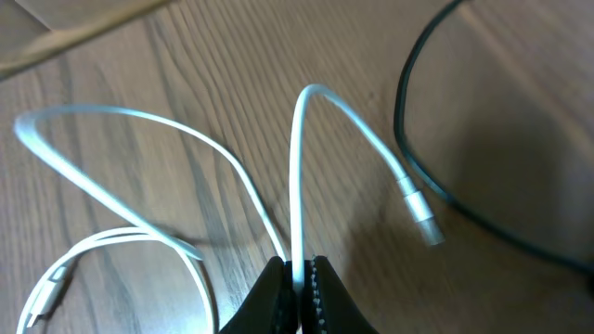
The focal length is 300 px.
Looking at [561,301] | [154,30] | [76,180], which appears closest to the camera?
[561,301]

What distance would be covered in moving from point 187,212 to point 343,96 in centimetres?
11.4

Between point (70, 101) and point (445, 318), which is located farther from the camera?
point (70, 101)

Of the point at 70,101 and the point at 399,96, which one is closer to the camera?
the point at 399,96

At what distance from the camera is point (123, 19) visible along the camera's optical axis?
0.221 meters

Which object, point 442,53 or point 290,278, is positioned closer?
point 290,278

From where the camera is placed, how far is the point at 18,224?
0.184m

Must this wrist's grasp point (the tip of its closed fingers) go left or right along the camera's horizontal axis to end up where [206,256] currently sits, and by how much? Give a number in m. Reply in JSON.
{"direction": "left", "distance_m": 0.049}

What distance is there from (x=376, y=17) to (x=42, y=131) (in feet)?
0.778

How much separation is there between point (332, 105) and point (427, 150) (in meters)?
0.059

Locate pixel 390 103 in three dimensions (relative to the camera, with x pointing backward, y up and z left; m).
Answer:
(-0.176, 0.038, -0.053)

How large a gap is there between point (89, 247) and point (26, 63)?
0.156 m

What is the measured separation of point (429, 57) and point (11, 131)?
28.2 centimetres

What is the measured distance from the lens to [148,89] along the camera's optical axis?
0.663 feet

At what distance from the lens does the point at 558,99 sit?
0.164m

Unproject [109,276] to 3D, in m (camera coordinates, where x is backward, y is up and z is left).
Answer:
(-0.167, -0.061, 0.106)

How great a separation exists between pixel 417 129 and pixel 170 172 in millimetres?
146

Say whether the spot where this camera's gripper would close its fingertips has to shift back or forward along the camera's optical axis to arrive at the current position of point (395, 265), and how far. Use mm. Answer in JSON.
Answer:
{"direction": "forward", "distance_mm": 54}

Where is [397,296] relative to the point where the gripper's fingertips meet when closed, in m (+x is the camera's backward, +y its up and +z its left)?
(-0.050, -0.029, -0.049)

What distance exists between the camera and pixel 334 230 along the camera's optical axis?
0.159 m

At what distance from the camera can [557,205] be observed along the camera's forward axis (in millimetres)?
148

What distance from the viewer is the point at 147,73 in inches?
8.11

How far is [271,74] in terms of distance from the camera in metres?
0.193

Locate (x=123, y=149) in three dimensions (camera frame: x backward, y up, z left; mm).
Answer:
(-190, 11, 111)

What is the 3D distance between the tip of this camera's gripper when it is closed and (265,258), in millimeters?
67

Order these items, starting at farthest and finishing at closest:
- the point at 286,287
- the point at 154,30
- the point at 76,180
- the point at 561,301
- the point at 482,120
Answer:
1. the point at 154,30
2. the point at 76,180
3. the point at 482,120
4. the point at 561,301
5. the point at 286,287

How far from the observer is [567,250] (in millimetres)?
142
